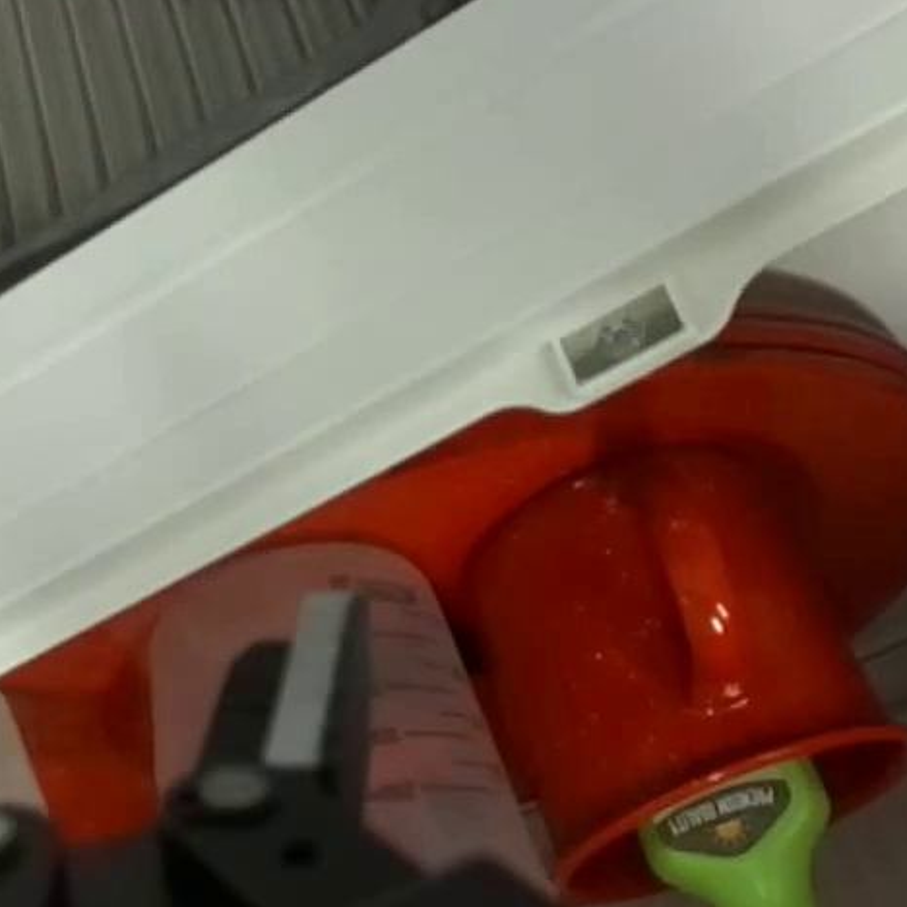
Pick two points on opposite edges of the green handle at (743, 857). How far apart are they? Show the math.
True size ≈ 3.9 cm
Edges: (646, 857), (814, 857)
Apparent size = 814 - 646 = 168 px
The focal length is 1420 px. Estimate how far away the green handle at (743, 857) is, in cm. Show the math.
Depth = focal length * true size / apparent size = 1420 * 3.9 / 168 = 33.0 cm
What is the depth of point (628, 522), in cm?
32.6
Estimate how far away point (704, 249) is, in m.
0.218
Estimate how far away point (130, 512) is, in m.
0.242
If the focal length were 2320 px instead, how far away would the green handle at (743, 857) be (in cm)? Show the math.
Depth = focal length * true size / apparent size = 2320 * 3.9 / 168 = 53.9 cm
